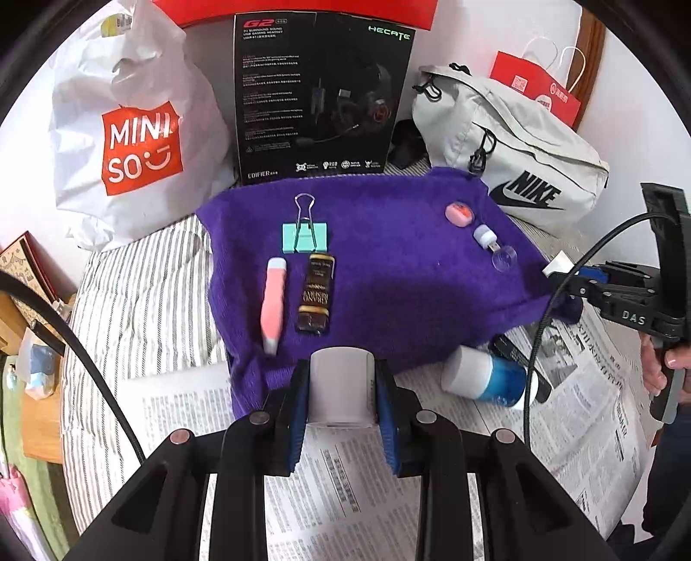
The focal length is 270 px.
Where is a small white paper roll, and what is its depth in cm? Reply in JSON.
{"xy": [341, 373], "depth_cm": 10.2}
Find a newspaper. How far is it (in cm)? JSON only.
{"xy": [341, 505], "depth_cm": 13.2}
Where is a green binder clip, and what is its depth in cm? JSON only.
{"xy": [303, 236], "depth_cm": 24.1}
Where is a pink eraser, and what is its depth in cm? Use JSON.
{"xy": [272, 308], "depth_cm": 19.5}
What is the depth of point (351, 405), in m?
0.097
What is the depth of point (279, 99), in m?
0.233
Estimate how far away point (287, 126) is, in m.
0.266
